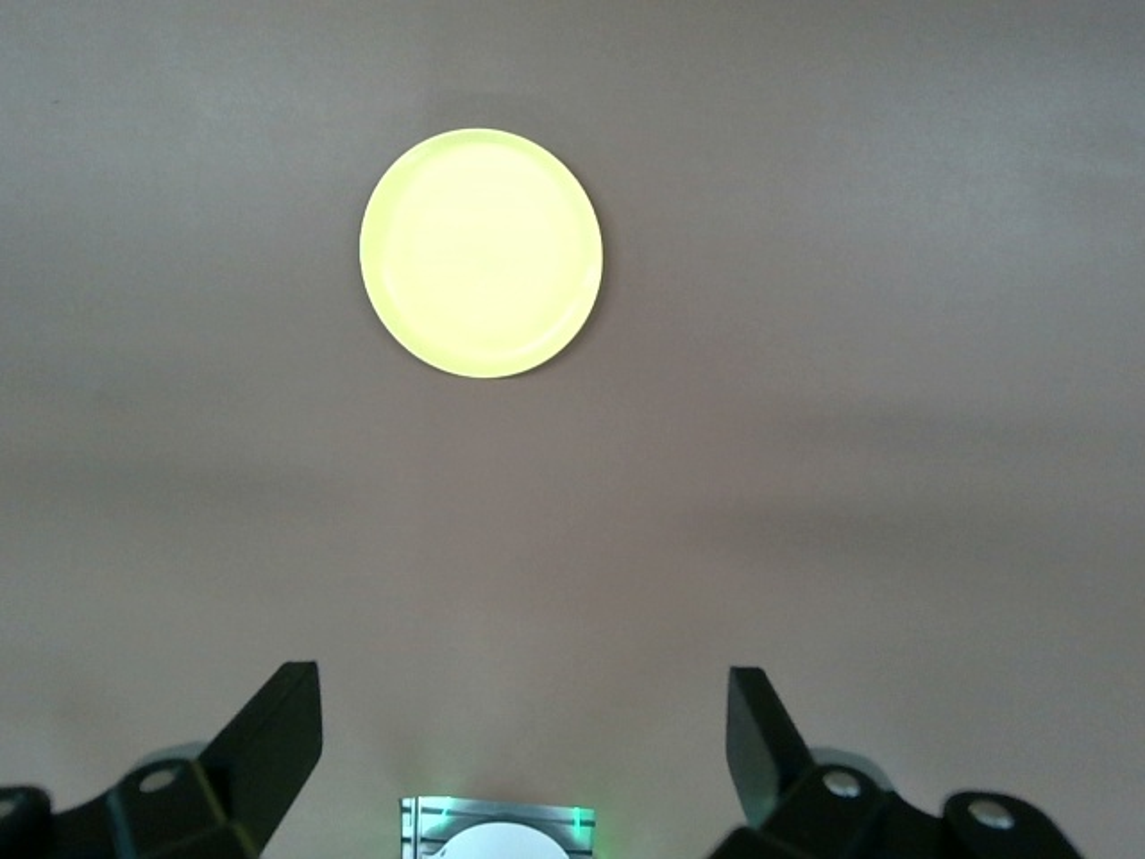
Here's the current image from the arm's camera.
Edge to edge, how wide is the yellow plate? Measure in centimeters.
Approximately 18.5 cm.
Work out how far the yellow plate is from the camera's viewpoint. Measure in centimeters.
Approximately 53.9 cm.
